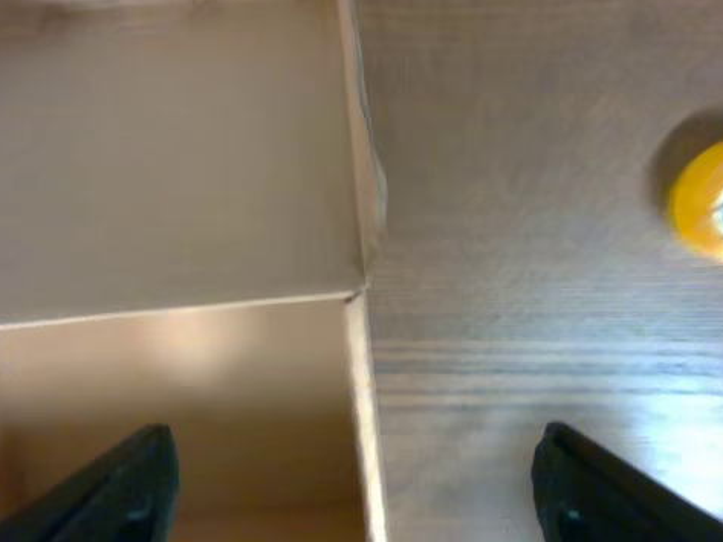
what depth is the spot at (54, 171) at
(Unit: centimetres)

17 cm

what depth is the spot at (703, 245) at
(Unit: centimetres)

22 cm

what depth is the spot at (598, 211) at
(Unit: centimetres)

23 cm

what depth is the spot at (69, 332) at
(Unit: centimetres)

24 cm

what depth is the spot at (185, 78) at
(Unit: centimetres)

19 cm

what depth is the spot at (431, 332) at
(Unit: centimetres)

24 cm

